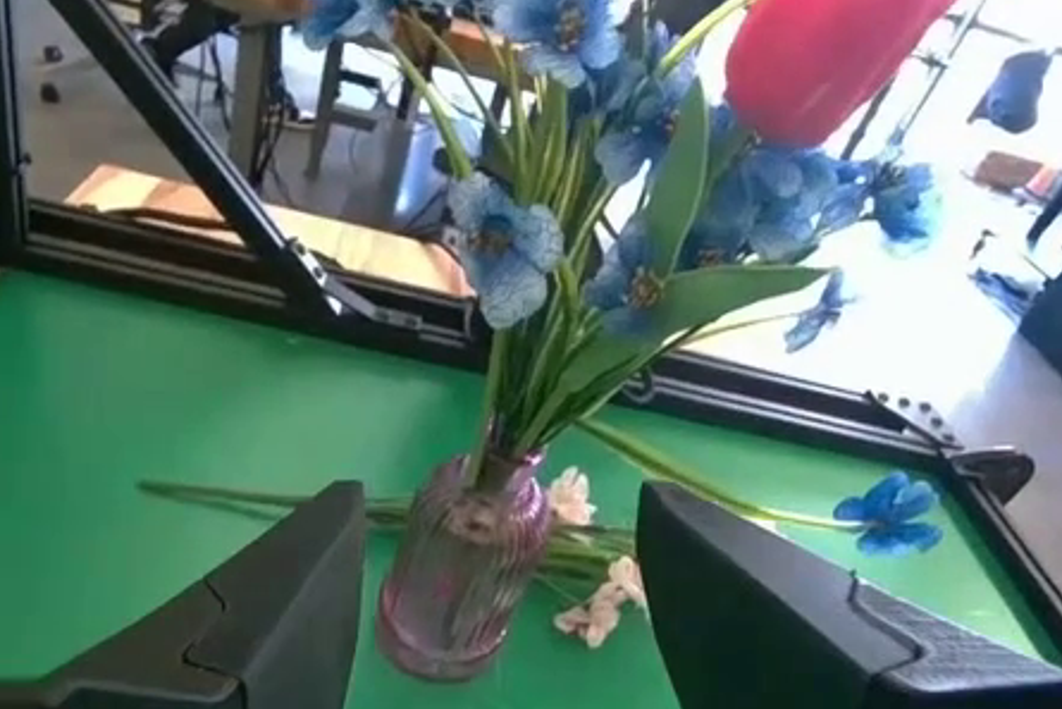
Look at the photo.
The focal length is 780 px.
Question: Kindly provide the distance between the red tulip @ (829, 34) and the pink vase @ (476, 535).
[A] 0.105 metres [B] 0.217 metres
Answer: [B]

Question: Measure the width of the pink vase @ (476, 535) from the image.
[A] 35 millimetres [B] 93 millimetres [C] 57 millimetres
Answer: [C]

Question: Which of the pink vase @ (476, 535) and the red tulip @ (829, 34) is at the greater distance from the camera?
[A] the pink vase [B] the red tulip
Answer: [A]

